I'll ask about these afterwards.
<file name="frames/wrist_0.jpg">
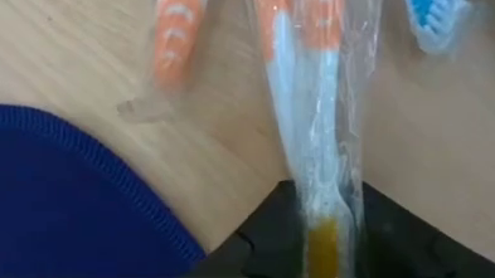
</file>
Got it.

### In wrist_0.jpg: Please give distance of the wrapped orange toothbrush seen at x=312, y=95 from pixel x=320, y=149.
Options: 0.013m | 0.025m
0.013m

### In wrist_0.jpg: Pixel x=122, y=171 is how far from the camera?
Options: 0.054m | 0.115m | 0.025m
0.115m

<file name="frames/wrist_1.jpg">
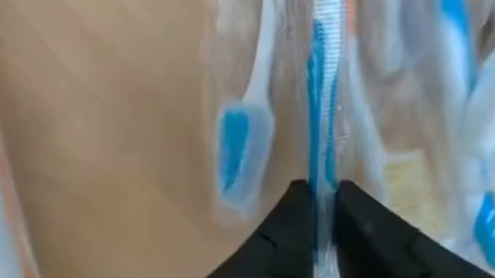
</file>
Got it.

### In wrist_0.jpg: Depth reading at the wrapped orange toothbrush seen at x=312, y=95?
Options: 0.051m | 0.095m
0.095m

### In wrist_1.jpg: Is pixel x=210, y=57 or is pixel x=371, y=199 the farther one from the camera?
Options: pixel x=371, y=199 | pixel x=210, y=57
pixel x=210, y=57

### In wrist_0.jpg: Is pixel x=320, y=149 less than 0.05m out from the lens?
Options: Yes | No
No

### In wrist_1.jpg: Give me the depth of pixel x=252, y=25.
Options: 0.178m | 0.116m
0.116m

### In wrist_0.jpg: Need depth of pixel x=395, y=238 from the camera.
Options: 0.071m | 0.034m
0.071m

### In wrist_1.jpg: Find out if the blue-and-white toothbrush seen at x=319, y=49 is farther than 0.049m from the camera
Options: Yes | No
Yes

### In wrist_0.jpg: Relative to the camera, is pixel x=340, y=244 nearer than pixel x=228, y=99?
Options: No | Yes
Yes

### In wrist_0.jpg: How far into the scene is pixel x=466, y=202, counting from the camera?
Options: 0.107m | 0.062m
0.107m

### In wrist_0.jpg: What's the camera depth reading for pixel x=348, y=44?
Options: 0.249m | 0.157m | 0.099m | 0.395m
0.099m

